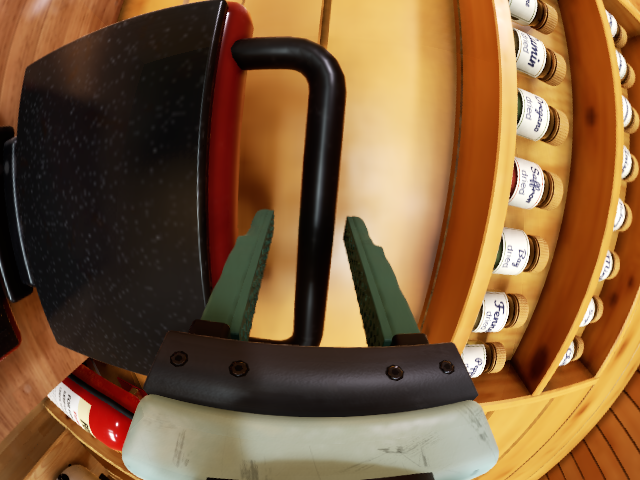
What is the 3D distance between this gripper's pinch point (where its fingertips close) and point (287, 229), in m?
0.122

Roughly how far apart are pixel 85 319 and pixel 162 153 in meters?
0.162

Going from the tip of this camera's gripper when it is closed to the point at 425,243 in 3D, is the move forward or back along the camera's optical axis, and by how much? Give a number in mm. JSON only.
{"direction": "forward", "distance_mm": 106}

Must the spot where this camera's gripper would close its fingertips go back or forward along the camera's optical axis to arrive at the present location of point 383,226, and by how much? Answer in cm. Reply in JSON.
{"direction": "forward", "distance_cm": 10.6}

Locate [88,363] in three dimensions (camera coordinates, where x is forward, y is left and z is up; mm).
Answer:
(462, 647, -345)

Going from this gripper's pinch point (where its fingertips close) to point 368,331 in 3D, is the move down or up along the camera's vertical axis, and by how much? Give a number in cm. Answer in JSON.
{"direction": "down", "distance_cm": 4.6}

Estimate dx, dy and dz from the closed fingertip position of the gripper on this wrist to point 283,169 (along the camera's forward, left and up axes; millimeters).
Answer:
(101, 32, 65)

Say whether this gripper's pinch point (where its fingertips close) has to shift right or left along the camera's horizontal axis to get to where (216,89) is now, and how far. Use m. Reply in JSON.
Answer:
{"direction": "left", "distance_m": 0.052}

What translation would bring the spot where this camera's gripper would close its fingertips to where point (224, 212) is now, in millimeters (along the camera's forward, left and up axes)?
(-19, 51, 7)

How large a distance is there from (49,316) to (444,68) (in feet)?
1.580

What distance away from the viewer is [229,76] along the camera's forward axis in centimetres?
12.3

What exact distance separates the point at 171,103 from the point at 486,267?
24.6cm

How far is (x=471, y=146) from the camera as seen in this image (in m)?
0.198

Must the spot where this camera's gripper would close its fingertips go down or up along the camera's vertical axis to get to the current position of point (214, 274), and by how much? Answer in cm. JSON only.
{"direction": "down", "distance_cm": 3.2}

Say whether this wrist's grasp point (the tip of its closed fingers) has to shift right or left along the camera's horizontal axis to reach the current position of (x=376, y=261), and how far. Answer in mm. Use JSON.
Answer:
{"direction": "right", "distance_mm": 33}

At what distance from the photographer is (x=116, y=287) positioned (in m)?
0.142

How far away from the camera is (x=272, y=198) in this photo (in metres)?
0.279

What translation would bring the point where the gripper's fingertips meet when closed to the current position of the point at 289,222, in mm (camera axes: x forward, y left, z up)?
(116, 27, 9)

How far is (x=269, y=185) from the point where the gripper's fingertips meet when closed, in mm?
127

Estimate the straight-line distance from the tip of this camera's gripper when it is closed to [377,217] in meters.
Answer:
0.125
